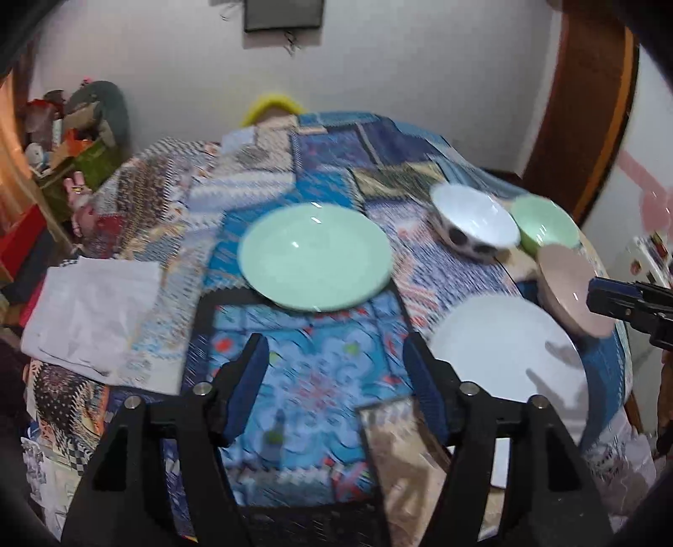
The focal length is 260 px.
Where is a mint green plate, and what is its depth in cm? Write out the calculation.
Position in the image: (314, 257)
Opposite edges: (238, 257), (392, 257)
Size in pixels = 392 - 238 = 154 px
True size ≈ 18.4 cm
Distance from the camera = focal length × true size / size in pixels = 260 × 18.4 / 154 = 31.1 cm
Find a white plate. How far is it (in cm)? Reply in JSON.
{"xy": [501, 342], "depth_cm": 22.0}
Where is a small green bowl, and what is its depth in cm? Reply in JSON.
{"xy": [543, 223], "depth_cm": 37.5}
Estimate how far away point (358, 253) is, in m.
0.321
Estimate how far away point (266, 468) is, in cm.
15.1
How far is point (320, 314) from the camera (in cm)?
25.9
